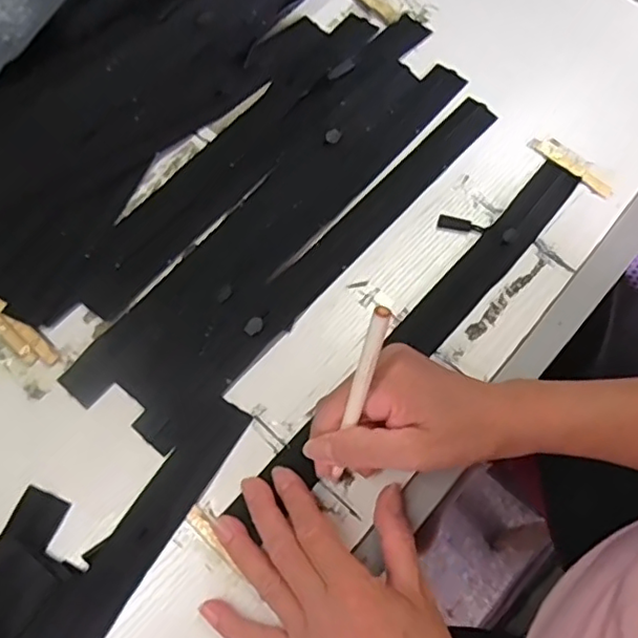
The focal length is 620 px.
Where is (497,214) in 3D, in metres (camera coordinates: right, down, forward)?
(0.131, -0.077, 0.453)

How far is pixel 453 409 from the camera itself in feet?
1.118

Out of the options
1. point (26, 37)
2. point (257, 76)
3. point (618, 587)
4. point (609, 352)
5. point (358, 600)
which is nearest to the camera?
point (358, 600)

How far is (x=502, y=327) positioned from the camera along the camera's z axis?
421 millimetres

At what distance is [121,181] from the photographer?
0.461 meters

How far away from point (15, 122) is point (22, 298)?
0.416 ft

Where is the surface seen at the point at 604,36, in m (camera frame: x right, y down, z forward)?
(0.254, -0.251, 0.548)

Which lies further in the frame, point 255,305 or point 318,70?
point 318,70

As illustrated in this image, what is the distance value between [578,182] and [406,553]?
0.294 m

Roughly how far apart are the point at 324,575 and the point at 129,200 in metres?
0.297

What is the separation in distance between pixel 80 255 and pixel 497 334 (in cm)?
29.9

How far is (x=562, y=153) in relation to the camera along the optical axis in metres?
0.466

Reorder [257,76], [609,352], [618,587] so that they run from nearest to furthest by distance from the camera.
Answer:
[618,587], [257,76], [609,352]

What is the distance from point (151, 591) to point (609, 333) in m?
0.441

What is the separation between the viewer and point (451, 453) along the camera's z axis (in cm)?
33.9

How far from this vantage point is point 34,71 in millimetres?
448

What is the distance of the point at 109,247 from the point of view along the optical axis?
0.446 metres

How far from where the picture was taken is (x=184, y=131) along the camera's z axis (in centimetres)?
47.6

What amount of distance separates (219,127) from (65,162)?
118 millimetres

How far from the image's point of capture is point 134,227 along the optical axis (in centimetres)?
45.4

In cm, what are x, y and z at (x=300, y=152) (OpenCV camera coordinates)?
(-1.4, -12.5, 46.5)

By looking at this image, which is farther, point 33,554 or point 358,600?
point 33,554

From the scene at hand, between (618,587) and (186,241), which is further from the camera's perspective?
(186,241)
